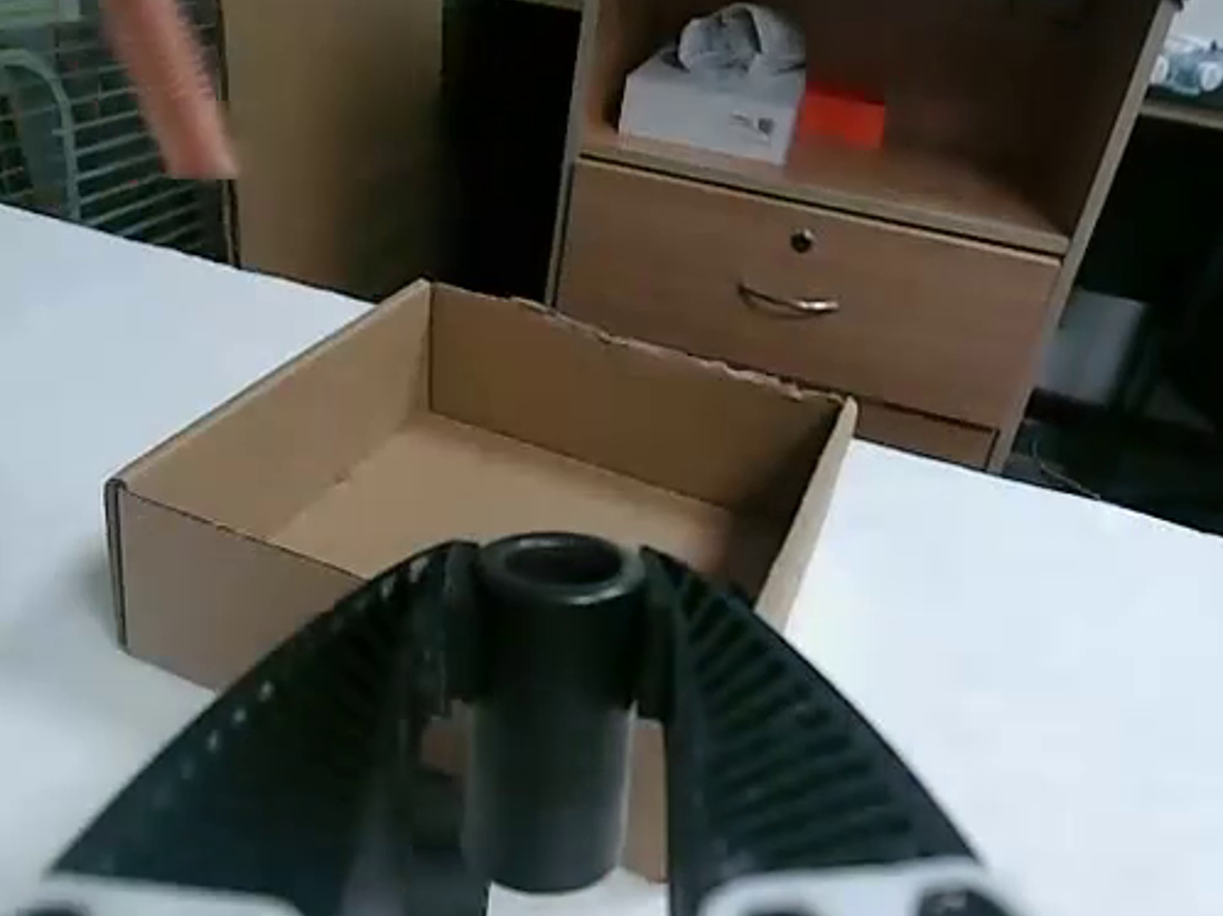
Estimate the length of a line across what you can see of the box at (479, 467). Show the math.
True span ≈ 20.2 cm
Edge pixels: (107, 507), (850, 428)
Span in pixels = √((850 − 107)² + (507 − 428)²) = 747 px
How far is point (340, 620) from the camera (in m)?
0.115
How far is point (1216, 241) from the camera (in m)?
1.605
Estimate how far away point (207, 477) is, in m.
0.289
